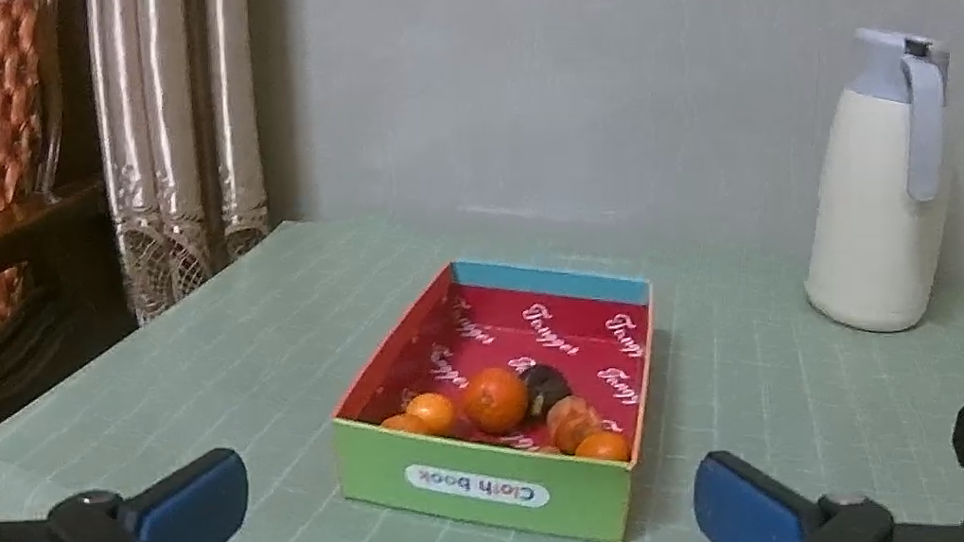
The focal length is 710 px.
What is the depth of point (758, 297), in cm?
65.1
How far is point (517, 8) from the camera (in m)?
0.717
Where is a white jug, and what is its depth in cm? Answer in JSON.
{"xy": [880, 226], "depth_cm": 53.5}
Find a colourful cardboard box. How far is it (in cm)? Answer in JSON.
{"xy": [481, 316], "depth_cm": 58.9}
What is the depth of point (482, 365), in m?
0.535
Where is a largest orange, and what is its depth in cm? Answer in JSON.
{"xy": [496, 397], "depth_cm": 43.9}
